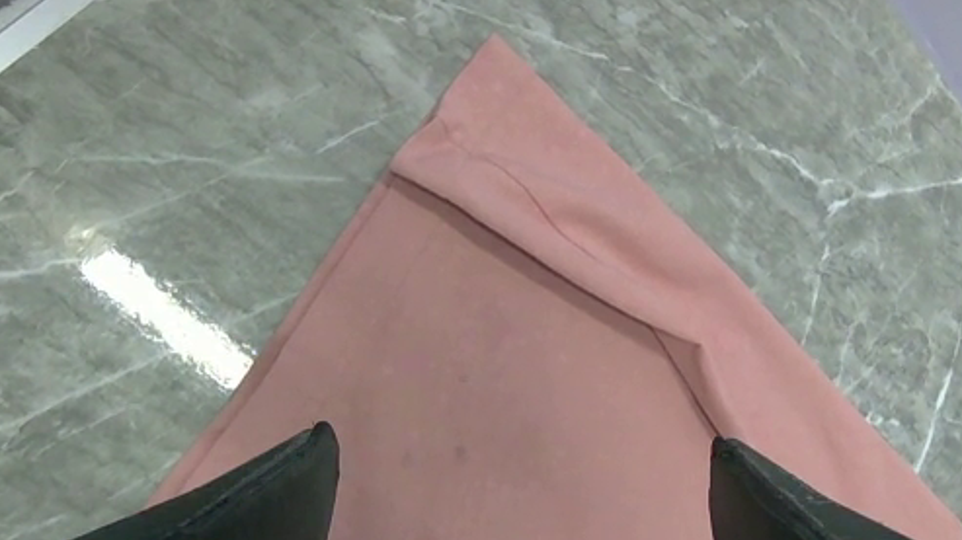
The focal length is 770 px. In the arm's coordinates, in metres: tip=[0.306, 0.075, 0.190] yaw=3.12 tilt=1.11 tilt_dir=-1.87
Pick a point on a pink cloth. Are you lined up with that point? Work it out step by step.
Pink cloth: pixel (525, 353)
Going straight down, the gripper lands at: (317, 462)
Gap right in the image: about 0.089 m
Gap up in the image: about 0.051 m
Image right, in the arm's axes = (cos(yaw), sin(yaw)) = (cos(3.12), sin(3.12)) = (-1.000, 0.022)
Image up, in the arm's axes = (-sin(yaw), cos(yaw)) = (-0.022, -1.000)
Move = gap right * image right + gap up * image up = 0.089 * (-1.000, 0.022) + 0.051 * (-0.022, -1.000) = (-0.090, -0.049) m
New position = tip + move = (0.306, 0.075) + (-0.090, -0.049) = (0.216, 0.026) m
Length of the move = sqrt((-0.090)^2 + (-0.049)^2) = 0.102 m
Lined up (within 0.02 m)? 0.102 >= 0.02, so no
